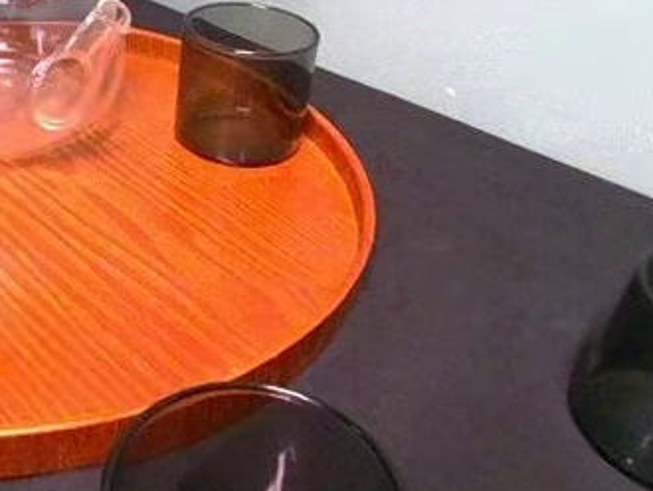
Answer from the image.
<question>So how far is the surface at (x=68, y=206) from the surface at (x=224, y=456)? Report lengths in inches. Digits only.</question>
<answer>6.8</answer>
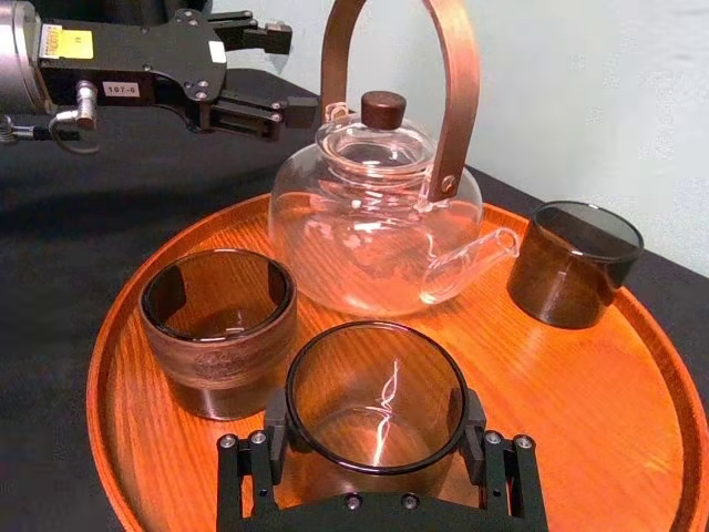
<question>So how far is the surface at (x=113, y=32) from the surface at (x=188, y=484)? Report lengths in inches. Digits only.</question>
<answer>9.8</answer>
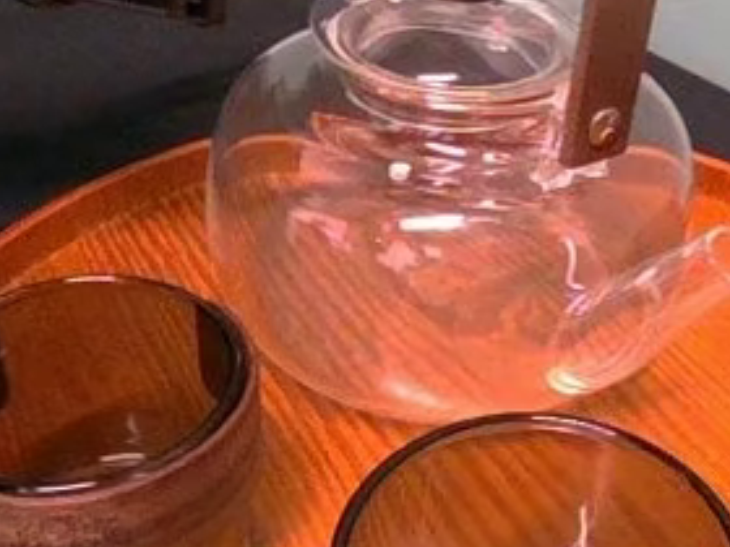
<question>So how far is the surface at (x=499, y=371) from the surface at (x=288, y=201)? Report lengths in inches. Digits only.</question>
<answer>2.7</answer>
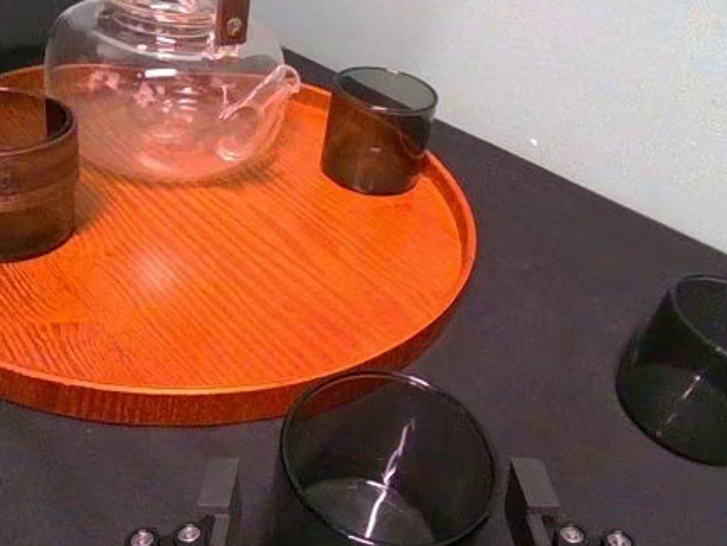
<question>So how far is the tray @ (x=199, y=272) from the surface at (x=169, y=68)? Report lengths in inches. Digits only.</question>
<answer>4.4</answer>
